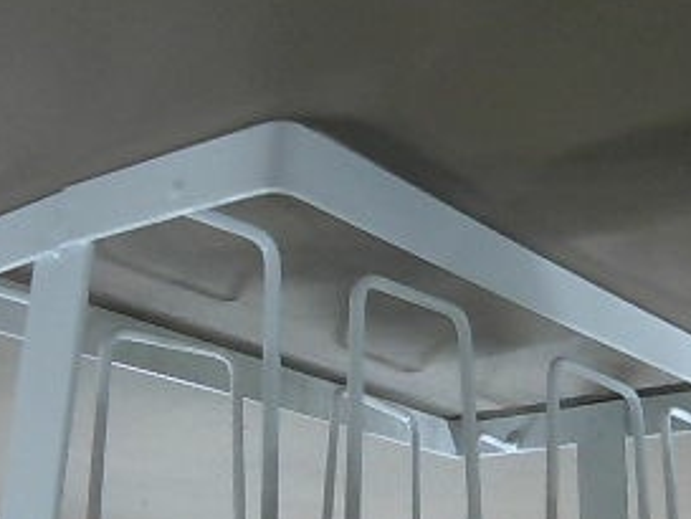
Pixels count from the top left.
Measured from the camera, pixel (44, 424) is 23.9 cm away.
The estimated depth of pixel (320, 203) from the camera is 22.0 cm.
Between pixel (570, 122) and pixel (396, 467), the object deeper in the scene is pixel (396, 467).
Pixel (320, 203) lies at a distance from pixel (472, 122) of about 3.2 cm.
